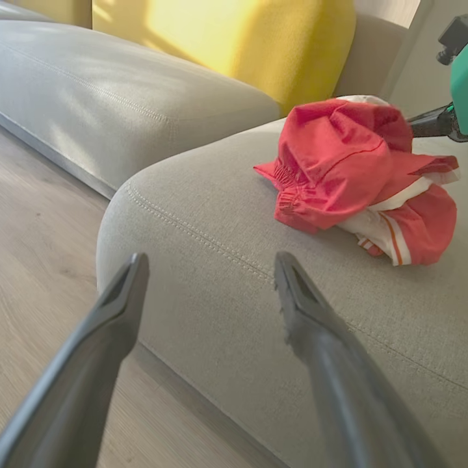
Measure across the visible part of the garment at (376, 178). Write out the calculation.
Actual size ≈ 20.0 cm
Edge pixels: (279, 142), (455, 207)
Apparent size = √((455 - 279)² + (207 - 142)²) = 188 px
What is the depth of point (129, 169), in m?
0.761
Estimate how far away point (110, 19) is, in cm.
135.8
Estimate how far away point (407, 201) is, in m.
0.323
